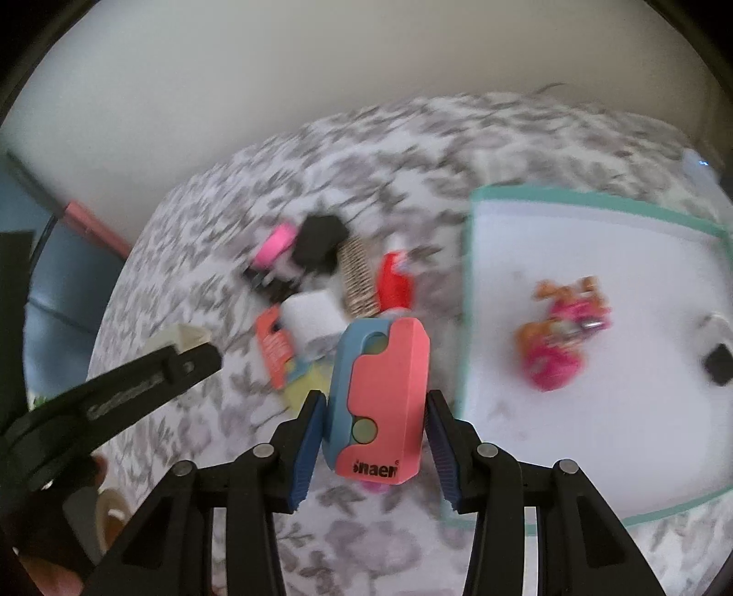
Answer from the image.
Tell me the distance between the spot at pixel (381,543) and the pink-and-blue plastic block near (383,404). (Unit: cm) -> 12.7 centimetres
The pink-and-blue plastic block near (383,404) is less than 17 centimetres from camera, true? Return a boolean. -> true
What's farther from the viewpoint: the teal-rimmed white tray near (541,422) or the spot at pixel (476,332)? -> the spot at pixel (476,332)
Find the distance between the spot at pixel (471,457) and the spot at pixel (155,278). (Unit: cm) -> 56.5 centimetres
